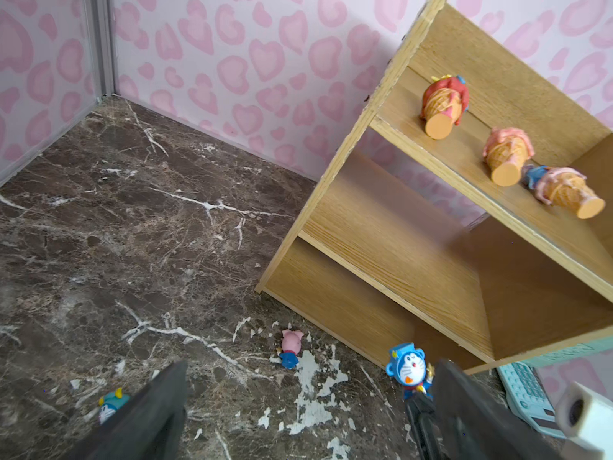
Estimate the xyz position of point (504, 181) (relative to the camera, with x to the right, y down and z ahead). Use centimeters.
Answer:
(18.6, -4.2, 23.8)

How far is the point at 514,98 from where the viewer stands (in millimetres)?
366

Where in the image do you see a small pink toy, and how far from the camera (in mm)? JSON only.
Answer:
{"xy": [291, 345], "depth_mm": 384}

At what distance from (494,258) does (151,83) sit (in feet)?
2.488

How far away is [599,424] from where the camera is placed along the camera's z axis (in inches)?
6.08

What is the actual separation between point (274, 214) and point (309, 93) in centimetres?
26.4

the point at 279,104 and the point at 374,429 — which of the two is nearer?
the point at 374,429

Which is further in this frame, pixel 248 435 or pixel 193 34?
pixel 193 34

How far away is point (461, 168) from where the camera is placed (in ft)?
0.755

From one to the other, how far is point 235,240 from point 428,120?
0.359m

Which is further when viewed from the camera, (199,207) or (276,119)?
(276,119)

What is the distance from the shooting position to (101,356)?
306mm

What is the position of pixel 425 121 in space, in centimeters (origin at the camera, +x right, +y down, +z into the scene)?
(12.0, -10.3, 25.7)

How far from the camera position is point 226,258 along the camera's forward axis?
0.445 m

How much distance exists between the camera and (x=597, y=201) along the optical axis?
237mm

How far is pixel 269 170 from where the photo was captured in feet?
2.066

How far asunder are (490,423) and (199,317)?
1.235ft

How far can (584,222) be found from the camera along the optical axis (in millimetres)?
312
